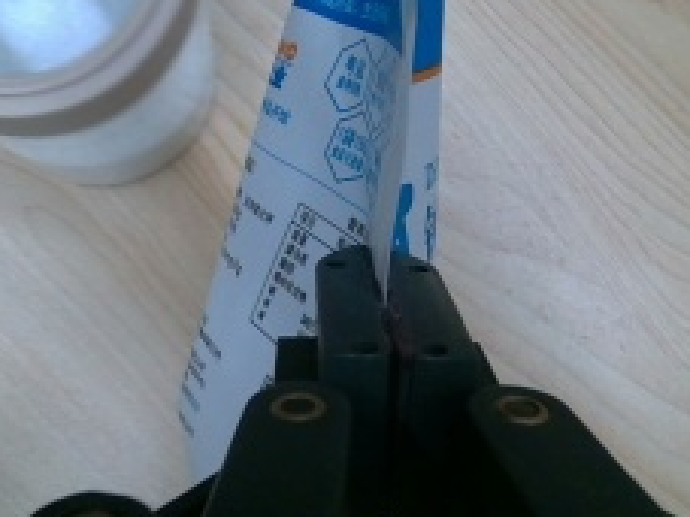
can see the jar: True.
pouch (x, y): (328, 191)
